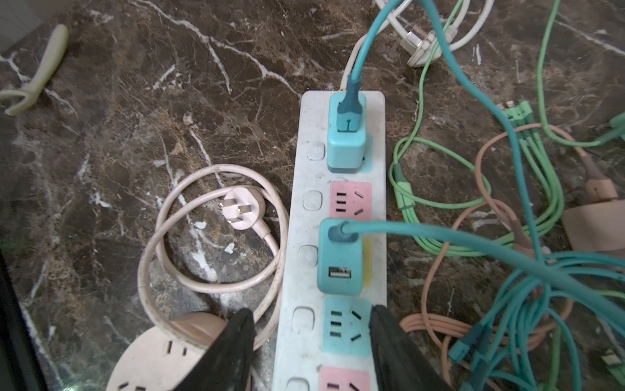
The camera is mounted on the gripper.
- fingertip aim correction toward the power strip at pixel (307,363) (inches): 0.1 to the left, then 3.1 down
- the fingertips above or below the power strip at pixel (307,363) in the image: above
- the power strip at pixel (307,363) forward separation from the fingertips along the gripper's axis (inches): 1.0
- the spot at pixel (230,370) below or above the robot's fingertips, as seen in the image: below
